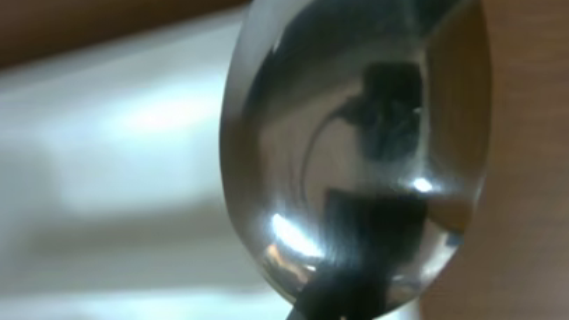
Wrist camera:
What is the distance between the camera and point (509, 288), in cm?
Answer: 21 centimetres.
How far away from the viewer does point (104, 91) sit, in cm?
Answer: 22 centimetres.
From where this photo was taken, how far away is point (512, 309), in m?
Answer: 0.21 metres.
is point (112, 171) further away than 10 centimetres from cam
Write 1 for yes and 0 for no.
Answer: 1
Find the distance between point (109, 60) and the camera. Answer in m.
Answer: 0.22 metres.
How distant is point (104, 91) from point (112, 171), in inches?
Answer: 3 inches.
